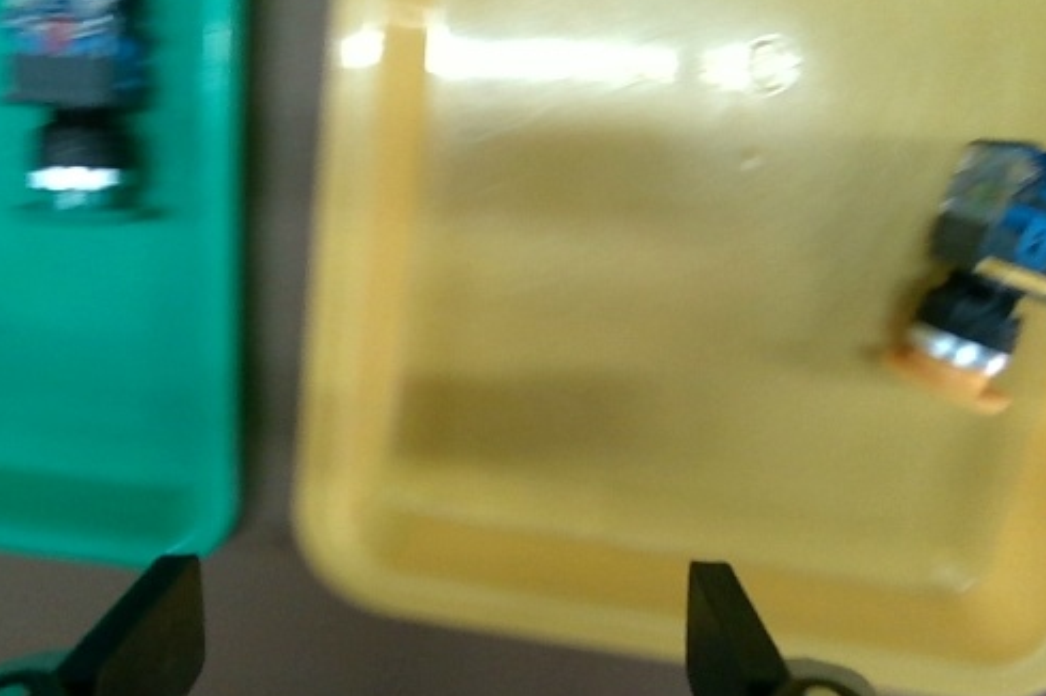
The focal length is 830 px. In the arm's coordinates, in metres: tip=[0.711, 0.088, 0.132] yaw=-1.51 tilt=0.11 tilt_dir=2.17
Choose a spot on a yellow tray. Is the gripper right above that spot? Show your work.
Yellow tray: at (679, 33)
Spot straight below the gripper: (506, 388)
Offset right in the picture ≈ 0.057 m
Offset up in the picture ≈ 0.119 m
Picture right, in the arm's axes = (cos(yaw), sin(yaw)) = (cos(-1.51), sin(-1.51)) = (0.061, -0.998)
Picture up, in the arm's axes = (-sin(yaw), cos(yaw)) = (0.998, 0.061)
Move = offset right × picture right + offset up × picture up = 0.057 × (0.061, -0.998) + 0.119 × (0.998, 0.061) = (0.122, -0.050) m
Target = tip + move = (0.711, 0.088) + (0.122, -0.050) = (0.833, 0.038) m
Length of the move = √(0.122² + (-0.050)²) = 0.132 m
Lined up (within 0.02 m)? 0.132 ≥ 0.02, so no
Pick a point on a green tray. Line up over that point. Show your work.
Green tray: at (28, 368)
Spot straight below the gripper: (506, 388)
Offset right in the picture ≈ -0.177 m
Offset up in the picture ≈ 0.005 m
Picture right, in the arm's axes = (cos(yaw), sin(yaw)) = (cos(-1.51), sin(-1.51)) = (0.061, -0.998)
Picture up, in the arm's axes = (-sin(yaw), cos(yaw)) = (0.998, 0.061)
Move = offset right × picture right + offset up × picture up = -0.177 × (0.061, -0.998) + 0.005 × (0.998, 0.061) = (-0.006, 0.177) m
Target = tip + move = (0.711, 0.088) + (-0.006, 0.177) = (0.705, 0.265) m
Length of the move = √((-0.006)² + 0.177²) = 0.177 m
Lined up to begin with (within 0.02 m)? 0.177 ≥ 0.02, so no
